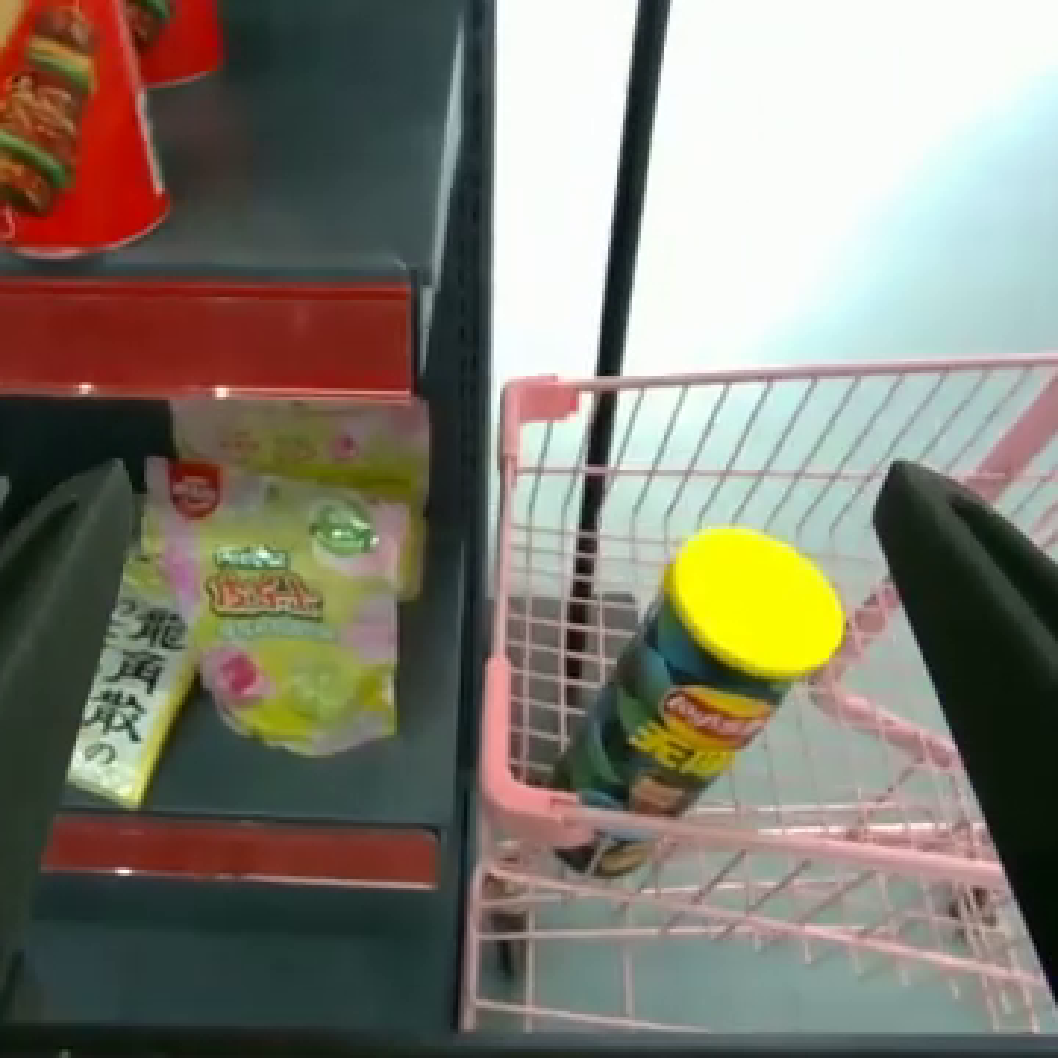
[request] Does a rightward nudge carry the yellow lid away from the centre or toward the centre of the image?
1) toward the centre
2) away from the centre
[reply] 2
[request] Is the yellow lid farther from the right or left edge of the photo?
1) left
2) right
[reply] 1
